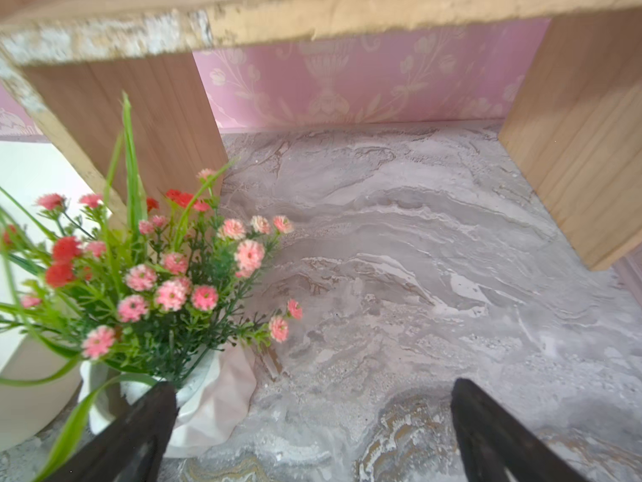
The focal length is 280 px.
**Question:** From where the camera stands, is the spot at pixel [385, 131] or the spot at pixel [87, 6] closer?
a: the spot at pixel [385, 131]
b: the spot at pixel [87, 6]
**Answer:** b

**Question:** Estimate how far from the lens the spot at pixel [170, 87] is.
a: 42.7 centimeters
b: 24.2 centimeters
c: 13.7 centimeters
**Answer:** b

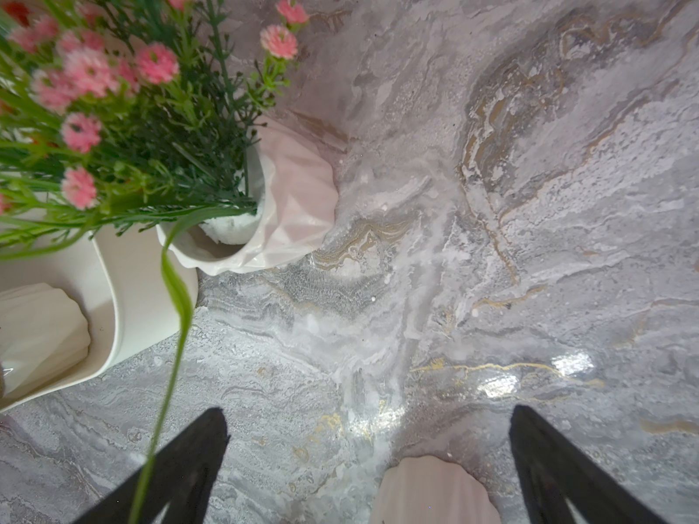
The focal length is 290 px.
**Question:** From where the camera stands, is the spot at pixel [296, 110] or the spot at pixel [238, 233] closer?
a: the spot at pixel [296, 110]
b: the spot at pixel [238, 233]
**Answer:** b

**Question:** Estimate how far from the lens the spot at pixel [205, 444] is.
a: 16.1 centimeters
b: 4.9 centimeters
c: 8.9 centimeters
d: 2.7 centimeters
**Answer:** c

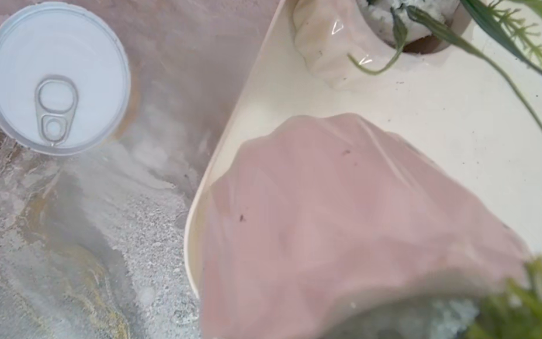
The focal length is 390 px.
**Question:** From where the camera stands, is the spot at pixel [133, 264] or the spot at pixel [81, 11] closer?
a: the spot at pixel [133, 264]
b: the spot at pixel [81, 11]
**Answer:** b

**Question:** Estimate how far from the lens the spot at pixel [9, 273] is.
a: 25.4 centimeters
b: 15.4 centimeters
**Answer:** a

